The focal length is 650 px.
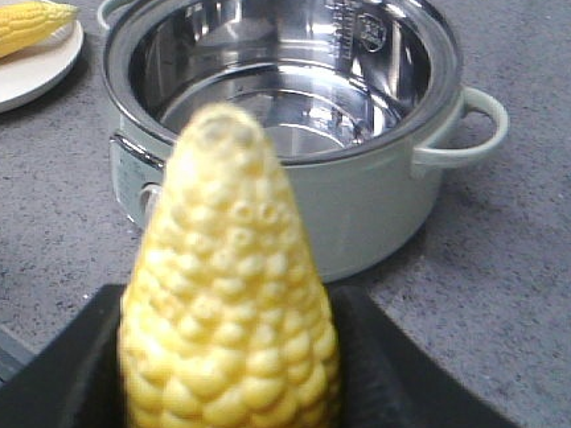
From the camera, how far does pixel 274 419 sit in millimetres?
93

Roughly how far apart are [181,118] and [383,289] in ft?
0.68

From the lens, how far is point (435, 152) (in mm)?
382

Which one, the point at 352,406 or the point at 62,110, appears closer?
the point at 352,406

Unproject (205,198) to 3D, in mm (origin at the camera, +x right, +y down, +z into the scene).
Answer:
(-11, -2, 89)

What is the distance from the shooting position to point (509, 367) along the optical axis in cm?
42.3

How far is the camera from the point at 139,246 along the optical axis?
0.48m

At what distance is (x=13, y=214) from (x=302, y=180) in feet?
0.85

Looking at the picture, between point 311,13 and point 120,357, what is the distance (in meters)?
0.46

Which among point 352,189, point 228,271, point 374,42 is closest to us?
point 228,271

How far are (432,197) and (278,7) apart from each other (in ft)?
0.65

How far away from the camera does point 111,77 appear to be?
408mm

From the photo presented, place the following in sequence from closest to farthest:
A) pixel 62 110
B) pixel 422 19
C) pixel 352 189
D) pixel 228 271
pixel 228 271, pixel 352 189, pixel 422 19, pixel 62 110

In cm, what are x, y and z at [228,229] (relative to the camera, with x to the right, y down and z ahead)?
(-0.8, 0.2, 9.0)

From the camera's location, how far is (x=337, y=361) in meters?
0.11

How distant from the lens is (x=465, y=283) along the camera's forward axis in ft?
1.52

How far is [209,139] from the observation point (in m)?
0.09

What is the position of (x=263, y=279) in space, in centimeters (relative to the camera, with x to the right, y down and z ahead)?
(-0.3, 0.9, 9.2)

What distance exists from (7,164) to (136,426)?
49.2cm

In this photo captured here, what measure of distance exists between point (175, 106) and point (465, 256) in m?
0.25

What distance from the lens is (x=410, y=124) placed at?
0.39 metres

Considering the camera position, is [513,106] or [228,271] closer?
[228,271]

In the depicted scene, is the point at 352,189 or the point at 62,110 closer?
the point at 352,189
